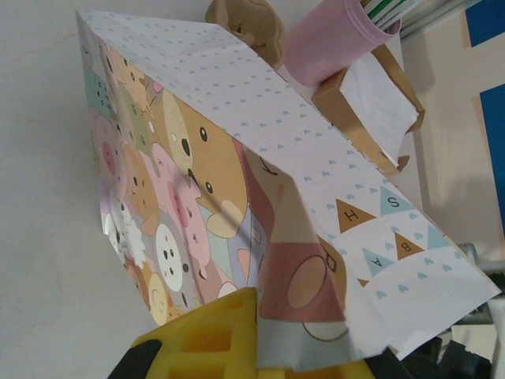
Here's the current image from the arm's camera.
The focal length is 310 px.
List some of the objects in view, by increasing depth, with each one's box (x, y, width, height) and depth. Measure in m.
pink cup: [285, 0, 116, 87]; 0.443 m
cardboard tissue box: [312, 45, 113, 129]; 0.527 m

